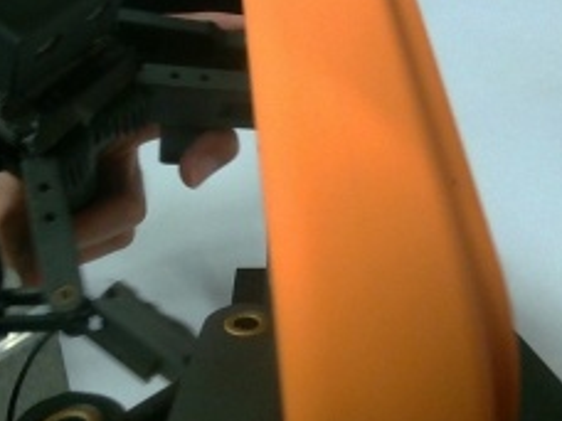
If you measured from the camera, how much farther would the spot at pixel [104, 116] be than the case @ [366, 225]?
113 millimetres.

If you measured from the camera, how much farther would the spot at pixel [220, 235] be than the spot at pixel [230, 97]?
171 millimetres.

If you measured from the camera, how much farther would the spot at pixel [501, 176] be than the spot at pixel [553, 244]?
42 millimetres.

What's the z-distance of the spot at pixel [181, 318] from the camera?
317 millimetres.

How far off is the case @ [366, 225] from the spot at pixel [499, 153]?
286 millimetres.

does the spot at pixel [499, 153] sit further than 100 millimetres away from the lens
Yes.

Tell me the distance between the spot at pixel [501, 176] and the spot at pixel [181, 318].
204 millimetres.

